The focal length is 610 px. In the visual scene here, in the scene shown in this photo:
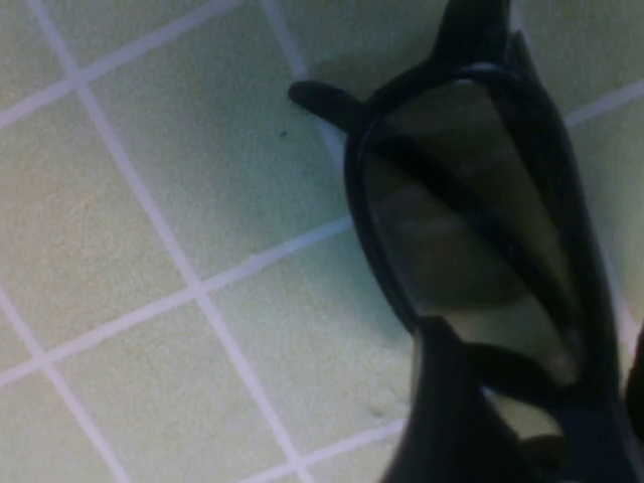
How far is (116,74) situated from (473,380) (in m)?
0.090

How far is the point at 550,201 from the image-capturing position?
5.05 inches

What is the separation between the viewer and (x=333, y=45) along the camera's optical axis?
122mm

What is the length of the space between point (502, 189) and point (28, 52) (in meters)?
0.099

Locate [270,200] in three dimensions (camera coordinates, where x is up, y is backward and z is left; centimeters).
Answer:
(1.2, -13.0, 1.1)

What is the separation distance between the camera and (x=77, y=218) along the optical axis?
0.131 m

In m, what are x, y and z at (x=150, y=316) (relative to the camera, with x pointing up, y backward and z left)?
(-0.014, -0.138, 0.038)

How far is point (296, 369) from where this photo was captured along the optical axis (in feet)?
0.465

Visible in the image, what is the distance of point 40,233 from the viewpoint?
0.434 ft

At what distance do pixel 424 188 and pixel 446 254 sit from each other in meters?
0.015

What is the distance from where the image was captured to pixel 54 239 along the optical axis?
133 millimetres

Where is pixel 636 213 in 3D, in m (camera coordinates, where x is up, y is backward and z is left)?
(0.009, -0.132, -0.068)

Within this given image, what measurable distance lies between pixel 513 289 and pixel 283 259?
0.051 m

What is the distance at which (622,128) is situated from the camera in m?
0.127

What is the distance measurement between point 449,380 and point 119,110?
0.276 feet

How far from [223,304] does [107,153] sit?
0.041 m

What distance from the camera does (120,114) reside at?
125mm

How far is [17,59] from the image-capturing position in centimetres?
12.2
